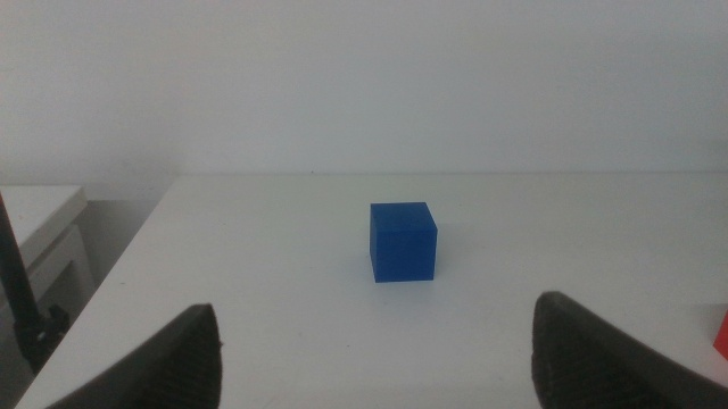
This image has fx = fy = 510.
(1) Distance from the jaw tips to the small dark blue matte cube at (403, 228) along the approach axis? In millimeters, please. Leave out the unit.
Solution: 275
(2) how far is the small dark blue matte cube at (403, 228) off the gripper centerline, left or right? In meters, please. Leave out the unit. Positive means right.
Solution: +0.028
